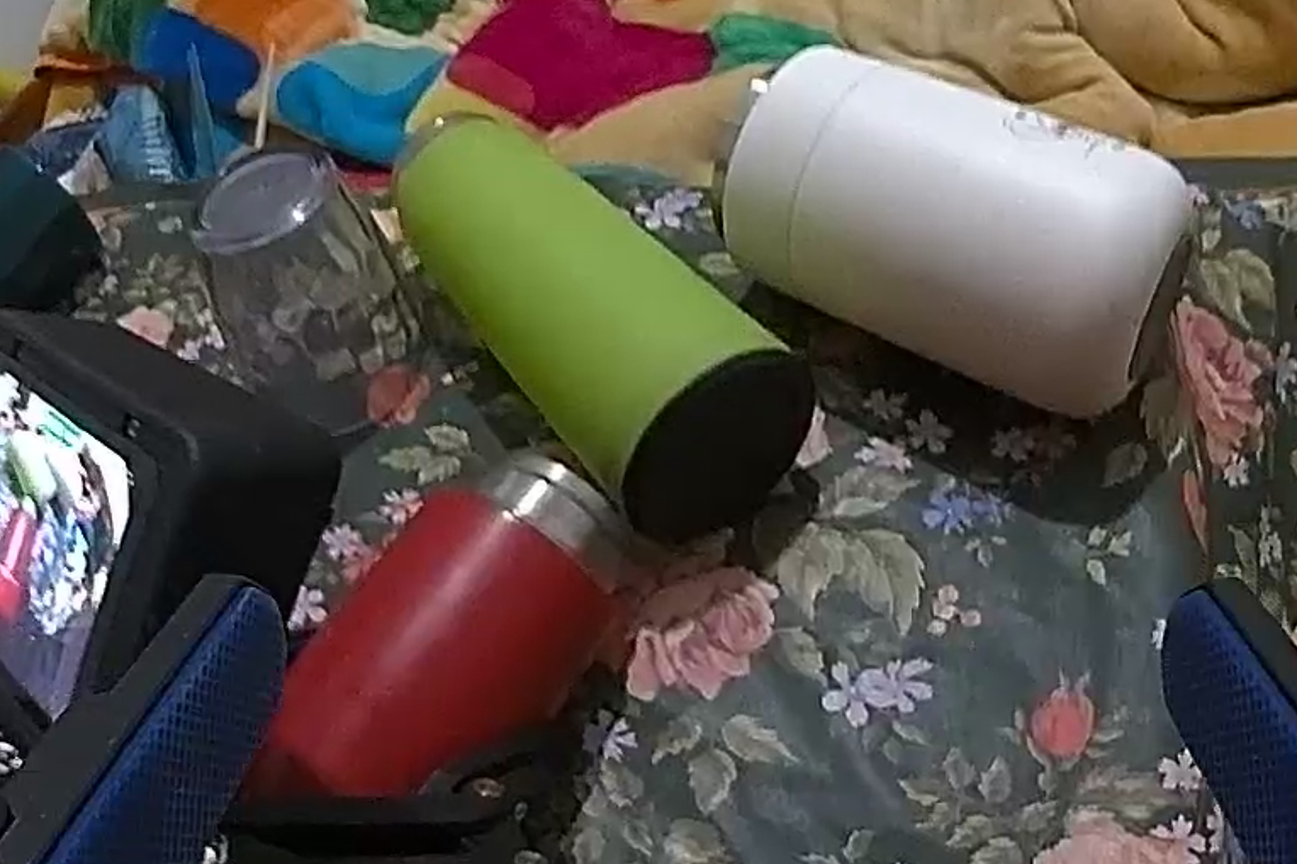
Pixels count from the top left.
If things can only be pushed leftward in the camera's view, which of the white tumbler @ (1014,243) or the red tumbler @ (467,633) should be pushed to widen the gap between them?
the red tumbler
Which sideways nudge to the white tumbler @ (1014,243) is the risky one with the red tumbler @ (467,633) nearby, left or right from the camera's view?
left
